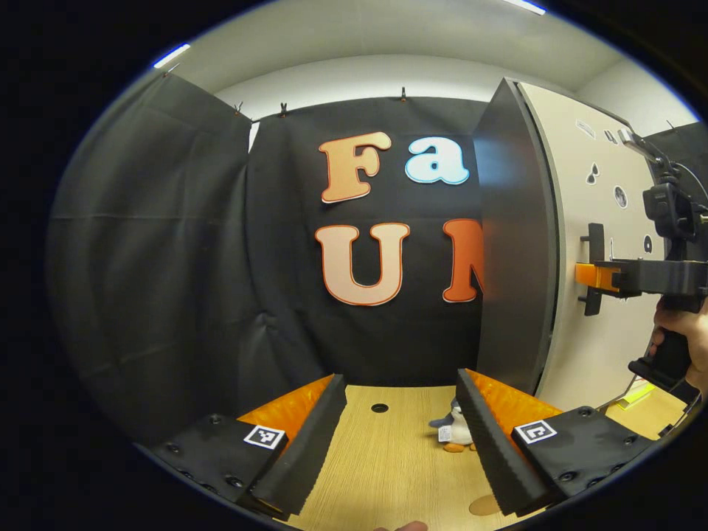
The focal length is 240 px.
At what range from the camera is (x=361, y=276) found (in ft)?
2.593

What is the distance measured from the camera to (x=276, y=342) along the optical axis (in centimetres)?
82.5

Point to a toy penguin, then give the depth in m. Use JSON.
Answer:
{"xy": [456, 431], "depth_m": 0.394}

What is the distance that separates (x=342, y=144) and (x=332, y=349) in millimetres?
869

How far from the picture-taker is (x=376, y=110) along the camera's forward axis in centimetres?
78.0

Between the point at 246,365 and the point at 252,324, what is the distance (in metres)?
0.168

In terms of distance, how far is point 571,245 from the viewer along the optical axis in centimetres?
23.6

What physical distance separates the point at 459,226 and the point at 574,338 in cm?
53.4

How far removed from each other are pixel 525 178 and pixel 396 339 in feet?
2.223

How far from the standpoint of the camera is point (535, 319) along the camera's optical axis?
0.954ft

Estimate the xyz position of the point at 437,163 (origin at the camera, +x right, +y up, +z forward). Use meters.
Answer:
(0.282, 0.420, 0.745)

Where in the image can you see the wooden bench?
[383,473]

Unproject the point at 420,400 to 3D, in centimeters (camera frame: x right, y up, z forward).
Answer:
(20.5, -52.9, 67.8)

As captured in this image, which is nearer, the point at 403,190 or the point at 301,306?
the point at 403,190

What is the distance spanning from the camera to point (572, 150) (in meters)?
0.219

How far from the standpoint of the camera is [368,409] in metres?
0.650

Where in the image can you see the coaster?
[484,505]

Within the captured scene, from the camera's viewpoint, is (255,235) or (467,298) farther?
(255,235)

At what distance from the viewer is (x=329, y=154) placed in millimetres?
808
